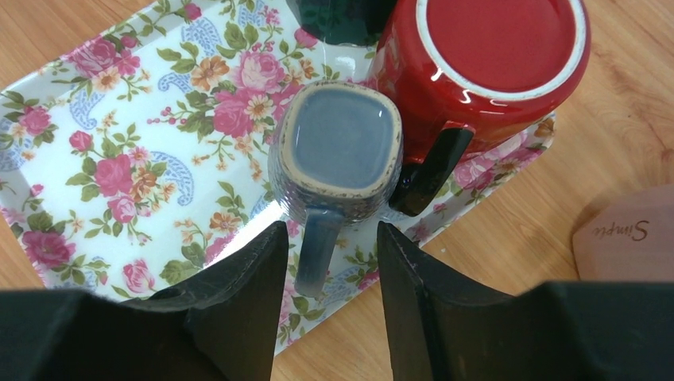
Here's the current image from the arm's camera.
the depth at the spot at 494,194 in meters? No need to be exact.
0.22 meters
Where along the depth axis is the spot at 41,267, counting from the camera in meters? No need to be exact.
0.18 meters
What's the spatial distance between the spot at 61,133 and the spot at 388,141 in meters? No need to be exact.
0.21 meters
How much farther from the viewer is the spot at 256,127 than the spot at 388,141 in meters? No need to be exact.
0.09 meters
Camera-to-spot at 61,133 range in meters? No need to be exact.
0.21 meters
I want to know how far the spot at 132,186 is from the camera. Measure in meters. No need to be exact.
0.20 meters
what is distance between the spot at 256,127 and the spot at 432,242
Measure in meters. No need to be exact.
0.13 meters
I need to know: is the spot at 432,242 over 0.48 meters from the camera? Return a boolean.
false
